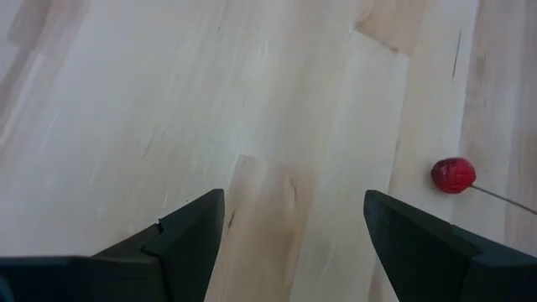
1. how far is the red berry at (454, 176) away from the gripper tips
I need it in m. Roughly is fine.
0.10 m
